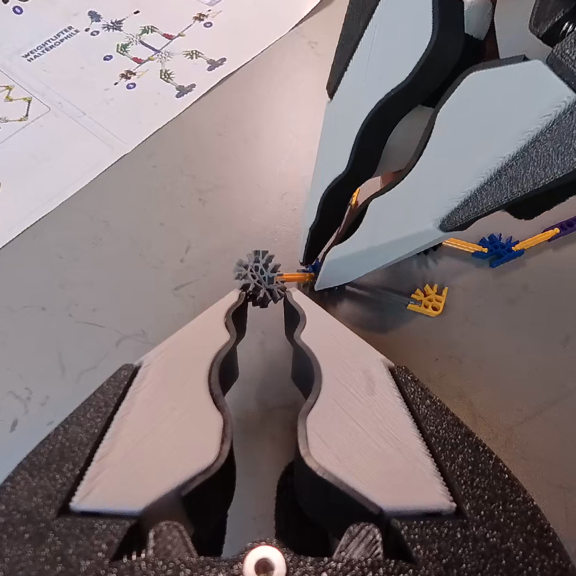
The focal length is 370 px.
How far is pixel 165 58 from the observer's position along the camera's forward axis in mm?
273

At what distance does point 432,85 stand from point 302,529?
0.514 feet

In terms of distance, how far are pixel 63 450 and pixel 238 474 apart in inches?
3.42

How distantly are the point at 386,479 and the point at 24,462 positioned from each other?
0.07 m

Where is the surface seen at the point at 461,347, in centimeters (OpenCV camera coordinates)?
(7.5, 2.7, 16.4)

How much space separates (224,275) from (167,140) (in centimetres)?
10.4

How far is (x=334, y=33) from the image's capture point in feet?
0.92

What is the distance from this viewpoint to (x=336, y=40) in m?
0.28

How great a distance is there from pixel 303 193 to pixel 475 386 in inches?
5.02

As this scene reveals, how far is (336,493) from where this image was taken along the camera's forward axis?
0.07 meters

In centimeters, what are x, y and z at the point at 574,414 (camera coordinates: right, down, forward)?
(11.3, 5.1, 14.8)

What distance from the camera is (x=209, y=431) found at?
2.91 inches

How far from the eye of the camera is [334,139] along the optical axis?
0.14 m

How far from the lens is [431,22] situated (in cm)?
11.4

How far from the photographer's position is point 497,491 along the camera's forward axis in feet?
0.21

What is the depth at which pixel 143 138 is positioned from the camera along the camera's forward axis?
0.24 metres

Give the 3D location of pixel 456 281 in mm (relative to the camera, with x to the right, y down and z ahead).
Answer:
(79, -1, 180)
